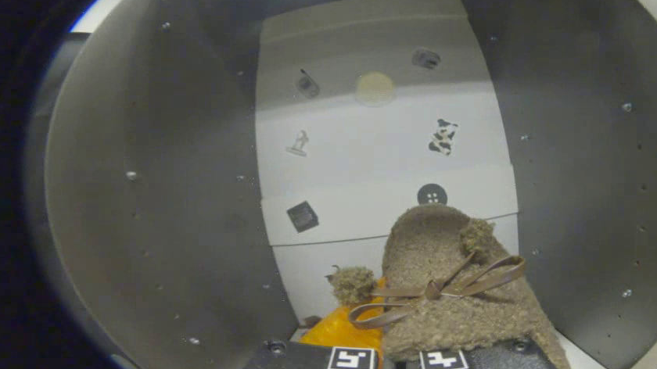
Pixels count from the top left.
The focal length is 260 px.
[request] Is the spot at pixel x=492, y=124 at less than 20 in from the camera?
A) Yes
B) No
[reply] A) Yes
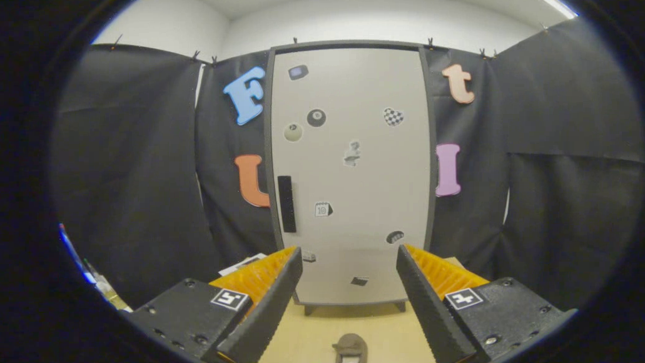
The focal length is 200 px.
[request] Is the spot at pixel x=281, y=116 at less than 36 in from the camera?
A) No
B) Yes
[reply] B) Yes
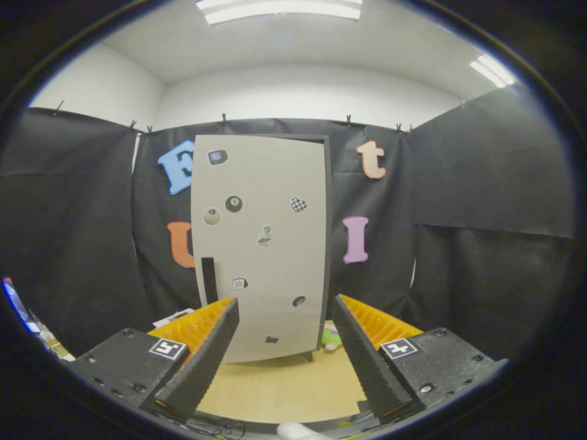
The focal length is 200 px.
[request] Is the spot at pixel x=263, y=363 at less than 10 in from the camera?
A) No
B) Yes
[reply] A) No
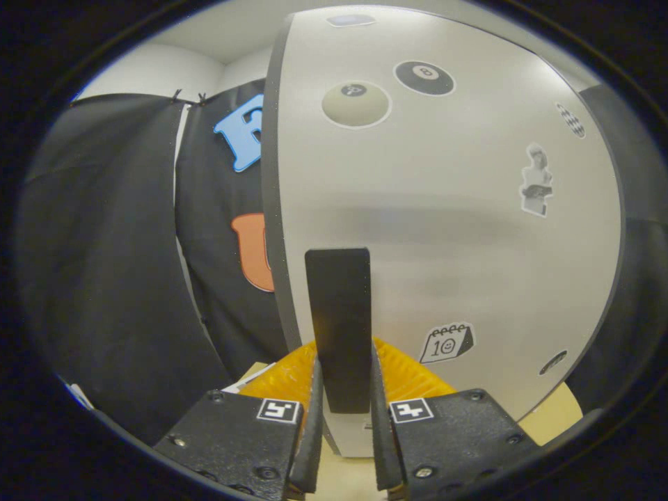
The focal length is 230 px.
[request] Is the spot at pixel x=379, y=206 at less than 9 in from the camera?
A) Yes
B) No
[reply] A) Yes
